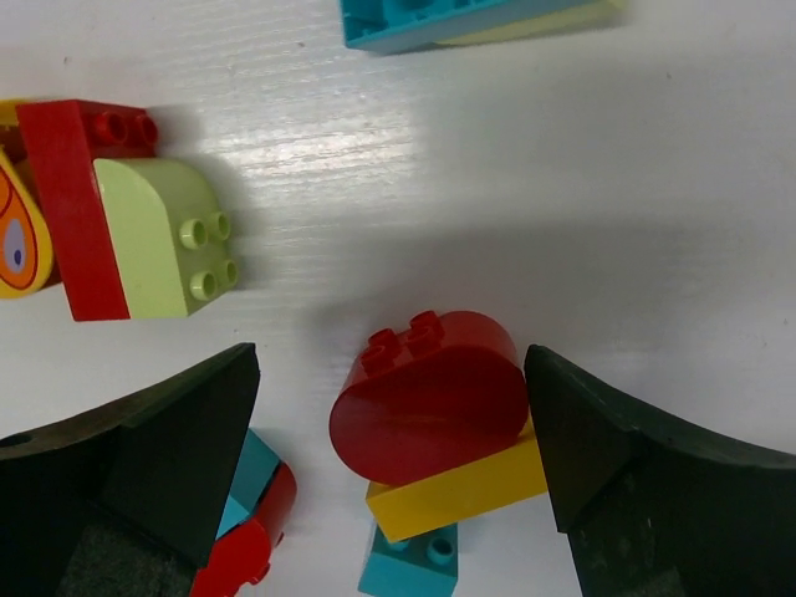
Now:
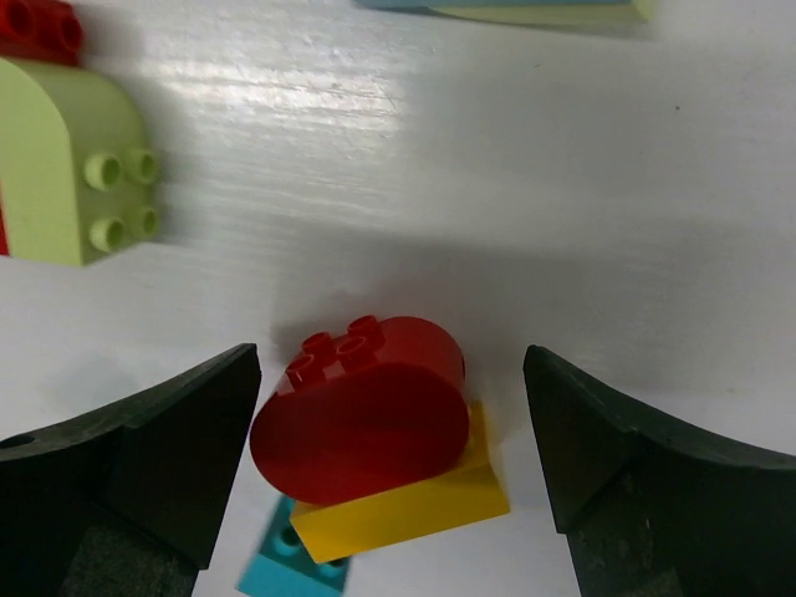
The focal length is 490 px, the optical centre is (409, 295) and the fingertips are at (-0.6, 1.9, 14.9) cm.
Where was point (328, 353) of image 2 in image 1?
[395, 346]
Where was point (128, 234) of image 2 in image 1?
[218, 284]
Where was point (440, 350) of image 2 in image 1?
[496, 334]
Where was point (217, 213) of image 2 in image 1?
[286, 253]
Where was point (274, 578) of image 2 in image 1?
[388, 572]
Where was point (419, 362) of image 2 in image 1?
[479, 343]
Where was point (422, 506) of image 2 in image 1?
[491, 479]
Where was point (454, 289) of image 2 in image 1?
[498, 279]
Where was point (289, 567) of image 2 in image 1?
[401, 560]
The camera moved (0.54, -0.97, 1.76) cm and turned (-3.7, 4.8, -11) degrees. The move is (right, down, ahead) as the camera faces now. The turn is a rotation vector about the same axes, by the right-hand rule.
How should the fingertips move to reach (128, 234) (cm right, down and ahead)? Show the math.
In image 1: (218, 284)
Lens distortion: small
Without the rotation = (218, 284) rotated by (3.7, -4.8, 11) degrees = (177, 209)
Shift in x = 177 - 128 = 49 px
Pixels from centre = 177 - 409 = -232 px
Depth = (focal length * move right - pixels from centre * move ahead) / shift = (490 * 0.54 - (-232) * 1.76) / 49 = (264.6 - (-408.32)) / 49 = 672.92 / 49 = 13.7 cm
Right of the camera = (x - centre x) * depth / focal length = (128 - 409) * 13.7 / 490 = -7.9 cm
Down from the camera = (y - centre y) * depth / focal length = (234 - 295) * 13.7 / 490 = -1.7 cm
Offset = (right, down, depth) - fingertips = (-7.9, -1.7, 13.7) - (-0.6, 1.9, 14.9) = (-7.3, -3.6, -1.2) cm
Would the fingertips close on that exact spot? no
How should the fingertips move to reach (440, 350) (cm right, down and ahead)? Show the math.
In image 1: (496, 334)
Lens distortion: small
Without the rotation = (496, 334) rotated by (3.7, -4.8, 11) degrees = (448, 314)
Shift in y = 314 - 350 = -36 px
Pixels from centre = 314 - 295 = 19 px
Depth = (focal length * move down - pixels from centre * move ahead) / shift = (490 * (-0.97) - 19 * 1.76) / (-36) = (-475.3 - 33.44) / (-36) = -508.74 / (-36) = 14.1 cm
Right of the camera = (x - centre x) * depth / focal length = (440 - 409) * 14.1 / 490 = 0.9 cm
Down from the camera = (y - centre y) * depth / focal length = (350 - 295) * 14.1 / 490 = 1.6 cm
Offset = (right, down, depth) - fingertips = (0.9, 1.6, 14.1) - (-0.6, 1.9, 14.9) = (1.5, -0.3, -0.8) cm
Would the fingertips close on that exact spot? yes
